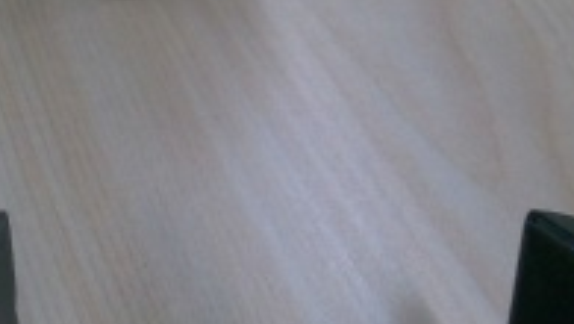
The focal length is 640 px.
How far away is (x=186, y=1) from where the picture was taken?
156mm

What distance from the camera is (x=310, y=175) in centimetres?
14.0

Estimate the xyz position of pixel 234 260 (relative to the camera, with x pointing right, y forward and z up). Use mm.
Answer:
(-11, 131, -20)

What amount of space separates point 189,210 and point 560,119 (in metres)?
0.084

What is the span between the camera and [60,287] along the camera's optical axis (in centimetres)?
12.5

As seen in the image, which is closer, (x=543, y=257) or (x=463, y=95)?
(x=543, y=257)

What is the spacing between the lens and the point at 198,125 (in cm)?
14.3

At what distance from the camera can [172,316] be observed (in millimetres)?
125

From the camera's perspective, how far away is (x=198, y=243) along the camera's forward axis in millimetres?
132

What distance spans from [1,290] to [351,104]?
88 millimetres

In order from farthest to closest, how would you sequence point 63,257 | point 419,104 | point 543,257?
point 419,104 → point 63,257 → point 543,257

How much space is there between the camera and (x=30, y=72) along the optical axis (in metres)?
0.145

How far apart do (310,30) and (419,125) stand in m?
0.034

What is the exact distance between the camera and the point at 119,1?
0.507 ft

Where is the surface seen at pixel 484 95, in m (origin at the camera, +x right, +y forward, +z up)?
(0.043, 0.151, 0.014)

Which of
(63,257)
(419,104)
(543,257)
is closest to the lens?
(543,257)

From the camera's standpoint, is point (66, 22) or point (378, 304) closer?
point (378, 304)

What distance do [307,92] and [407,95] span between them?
0.073 ft

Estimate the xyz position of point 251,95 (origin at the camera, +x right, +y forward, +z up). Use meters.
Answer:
(-0.008, 0.147, 0.015)

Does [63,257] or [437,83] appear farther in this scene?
[437,83]

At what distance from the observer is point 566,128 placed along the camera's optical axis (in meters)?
0.149
